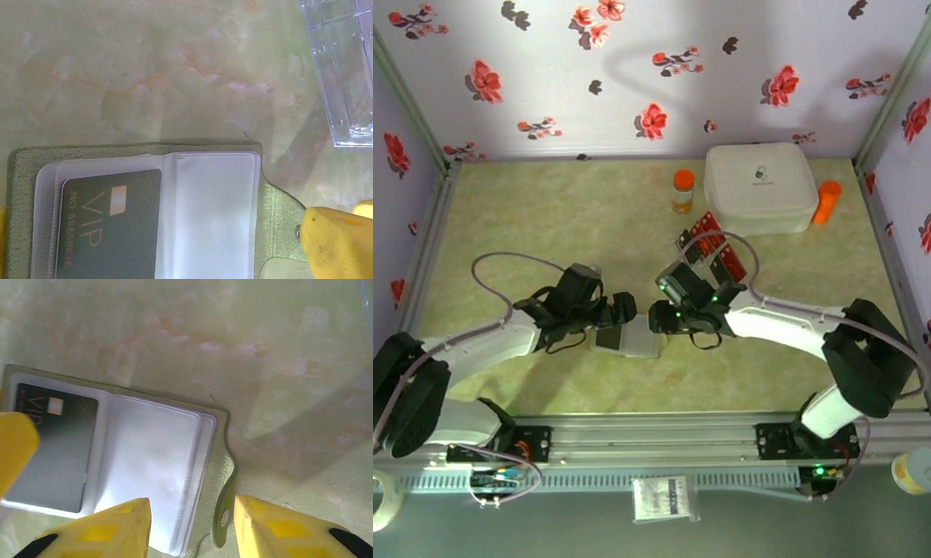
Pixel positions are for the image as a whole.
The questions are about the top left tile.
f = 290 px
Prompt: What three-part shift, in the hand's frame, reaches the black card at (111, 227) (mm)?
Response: 19 millimeters left, 24 millimeters down and 10 millimeters forward in the gripper frame.

